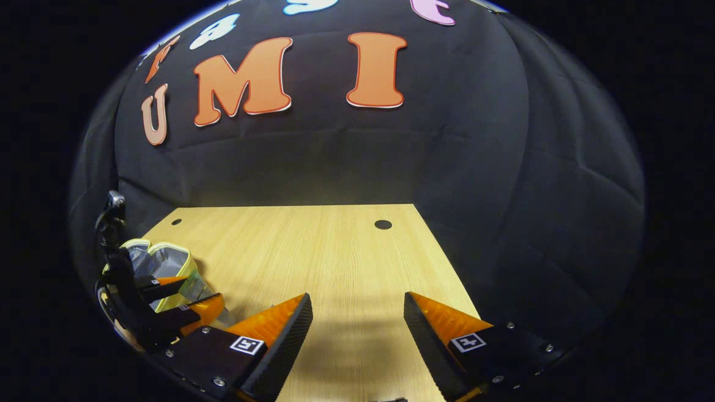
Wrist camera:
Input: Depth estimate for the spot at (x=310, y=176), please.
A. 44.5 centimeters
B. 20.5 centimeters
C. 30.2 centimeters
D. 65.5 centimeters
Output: D
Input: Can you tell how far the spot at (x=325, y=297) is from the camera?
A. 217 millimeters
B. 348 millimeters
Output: B
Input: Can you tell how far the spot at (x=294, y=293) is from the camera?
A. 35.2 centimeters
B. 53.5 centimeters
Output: A
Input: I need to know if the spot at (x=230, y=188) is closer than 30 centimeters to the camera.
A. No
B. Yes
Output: A
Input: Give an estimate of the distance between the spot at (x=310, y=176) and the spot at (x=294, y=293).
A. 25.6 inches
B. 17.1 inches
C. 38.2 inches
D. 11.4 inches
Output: B
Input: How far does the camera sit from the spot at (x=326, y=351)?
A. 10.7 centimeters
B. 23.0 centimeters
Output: B
